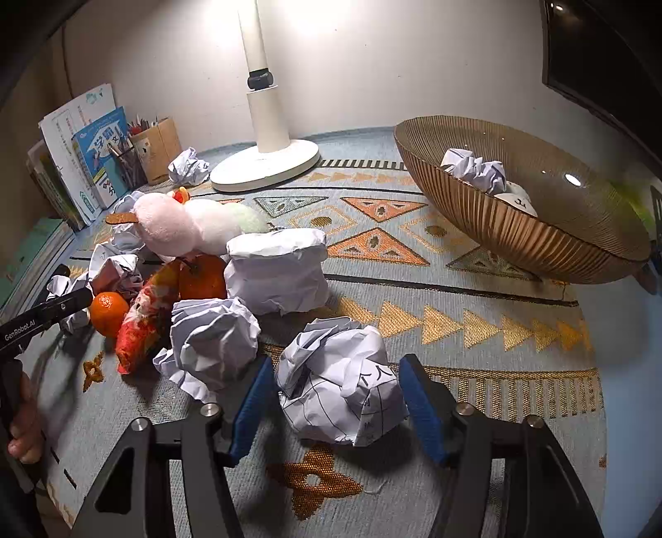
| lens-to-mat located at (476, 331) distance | 5.4 in |
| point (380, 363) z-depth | 3.9 in |
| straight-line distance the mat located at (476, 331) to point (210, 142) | 20.8 in |
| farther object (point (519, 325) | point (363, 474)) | Point (519, 325) |
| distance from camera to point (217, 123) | 14.3 in |
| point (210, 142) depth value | 15.6 in |
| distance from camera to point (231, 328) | 4.2 in |
